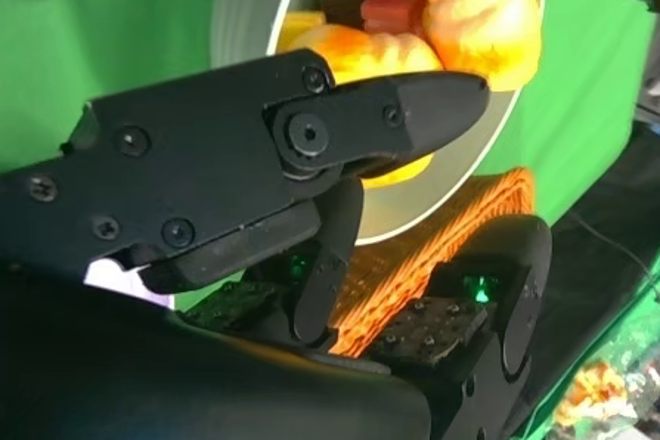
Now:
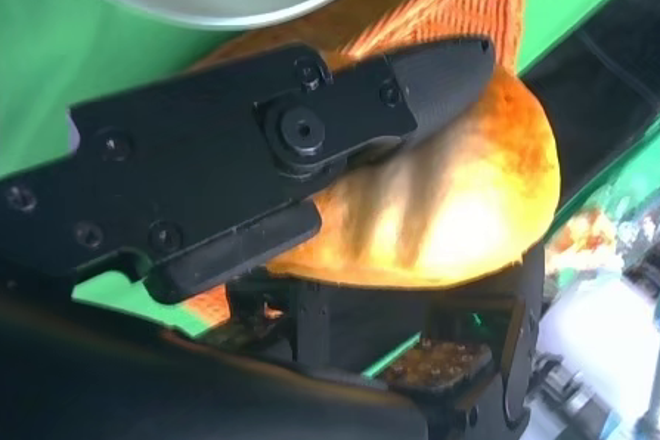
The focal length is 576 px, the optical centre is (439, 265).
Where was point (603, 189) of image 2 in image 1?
[606, 345]
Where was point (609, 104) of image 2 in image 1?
[601, 269]
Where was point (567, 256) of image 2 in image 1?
[581, 409]
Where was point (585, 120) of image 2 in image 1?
[582, 284]
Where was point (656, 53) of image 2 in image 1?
[635, 224]
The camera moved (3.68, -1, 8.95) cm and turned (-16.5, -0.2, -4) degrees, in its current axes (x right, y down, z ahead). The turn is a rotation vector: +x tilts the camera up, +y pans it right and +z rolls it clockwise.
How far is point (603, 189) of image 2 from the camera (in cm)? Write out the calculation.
In image 1: (606, 345)
Lens distortion: small
Corrected for the turn = (606, 345) rotated by (16.5, 0.2, 4) degrees = (608, 190)
Disparity in x = 608 - 603 = 5 px, too small to triangulate
Depth by eye ≈ 97.4 cm
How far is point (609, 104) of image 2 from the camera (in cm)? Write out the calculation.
In image 1: (601, 269)
Lens distortion: small
Corrected for the turn = (601, 269) rotated by (16.5, 0.2, 4) degrees = (615, 111)
Disparity in y = 111 - 104 = 7 px, too small to triangulate
Depth by eye ≈ 95.3 cm
